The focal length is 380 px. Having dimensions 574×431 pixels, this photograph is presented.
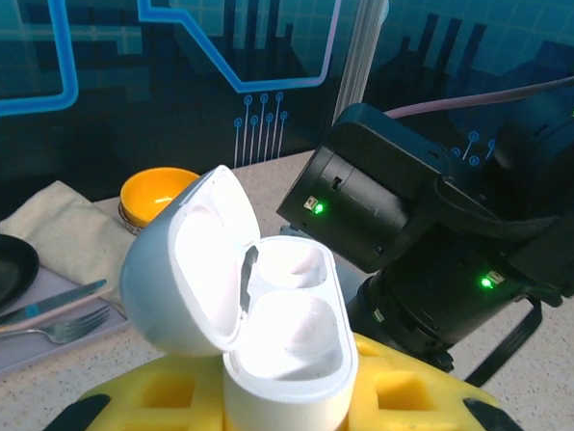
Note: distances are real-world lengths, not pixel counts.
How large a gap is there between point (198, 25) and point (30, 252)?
37.6cm

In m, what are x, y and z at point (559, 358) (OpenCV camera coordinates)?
(0.314, 0.165, 0.434)

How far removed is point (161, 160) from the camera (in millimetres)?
604

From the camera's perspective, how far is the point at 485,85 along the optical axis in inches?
24.85

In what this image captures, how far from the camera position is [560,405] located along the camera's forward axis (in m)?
0.382

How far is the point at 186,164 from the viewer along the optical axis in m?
0.641

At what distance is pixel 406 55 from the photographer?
71.6 cm

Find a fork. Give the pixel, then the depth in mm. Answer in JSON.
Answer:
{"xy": [58, 325], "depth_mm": 356}

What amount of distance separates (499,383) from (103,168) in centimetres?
57.1

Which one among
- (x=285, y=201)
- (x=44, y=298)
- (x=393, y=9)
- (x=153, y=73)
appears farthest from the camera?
(x=393, y=9)

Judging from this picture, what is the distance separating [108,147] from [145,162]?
6.5 cm

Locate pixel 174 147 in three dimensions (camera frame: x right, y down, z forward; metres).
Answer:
(-0.183, -0.111, 0.608)

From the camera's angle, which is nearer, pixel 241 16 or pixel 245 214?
pixel 245 214

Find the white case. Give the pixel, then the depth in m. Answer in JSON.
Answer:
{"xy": [289, 344], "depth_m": 0.068}

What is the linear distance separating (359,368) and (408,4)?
30.37 inches

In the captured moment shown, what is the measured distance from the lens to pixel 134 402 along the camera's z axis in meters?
0.062

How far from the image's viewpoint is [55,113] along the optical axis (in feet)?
1.530

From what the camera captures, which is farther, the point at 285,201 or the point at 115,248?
the point at 115,248

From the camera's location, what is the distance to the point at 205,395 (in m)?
0.063
